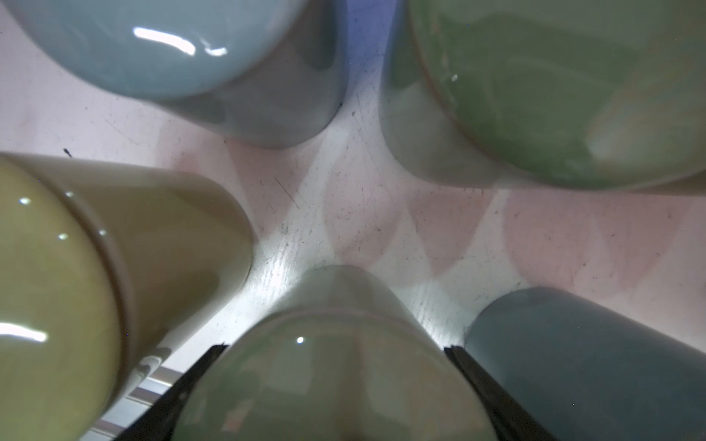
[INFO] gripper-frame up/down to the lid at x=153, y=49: 0.095 meters up
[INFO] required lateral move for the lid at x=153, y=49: Left
